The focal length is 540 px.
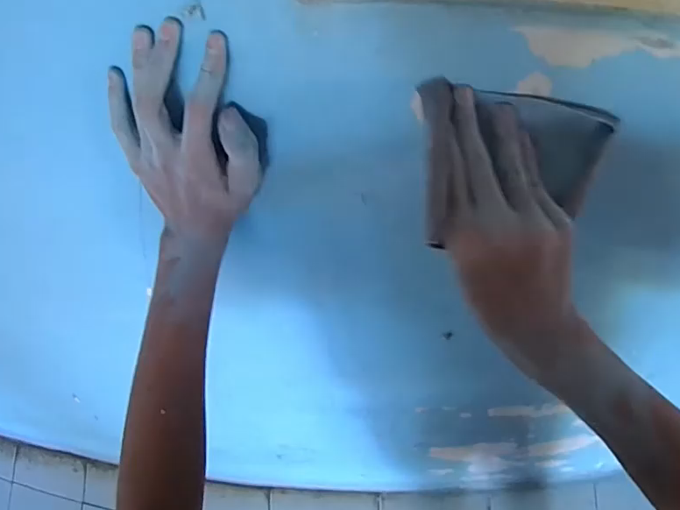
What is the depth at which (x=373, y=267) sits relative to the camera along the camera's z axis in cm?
47.1

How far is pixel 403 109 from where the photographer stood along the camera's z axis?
1.029 feet

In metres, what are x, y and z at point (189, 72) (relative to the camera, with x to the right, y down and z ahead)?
(-0.089, -0.100, 0.286)

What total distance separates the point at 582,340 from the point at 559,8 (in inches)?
7.29

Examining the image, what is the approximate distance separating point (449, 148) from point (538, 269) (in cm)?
7.9

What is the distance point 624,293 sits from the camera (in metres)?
0.478

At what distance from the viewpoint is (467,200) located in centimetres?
27.0

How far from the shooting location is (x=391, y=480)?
124.0cm

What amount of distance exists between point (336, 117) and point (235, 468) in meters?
1.124

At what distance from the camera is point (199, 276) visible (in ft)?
1.218

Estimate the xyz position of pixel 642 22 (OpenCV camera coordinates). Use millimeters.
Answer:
(163, -127, 241)

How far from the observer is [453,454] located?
1.014 meters

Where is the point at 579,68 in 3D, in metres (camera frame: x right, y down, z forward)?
(0.136, -0.107, 0.274)

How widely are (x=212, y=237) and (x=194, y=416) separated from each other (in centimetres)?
12.7

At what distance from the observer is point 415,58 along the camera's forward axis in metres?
0.283

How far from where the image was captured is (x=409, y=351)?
0.622 m
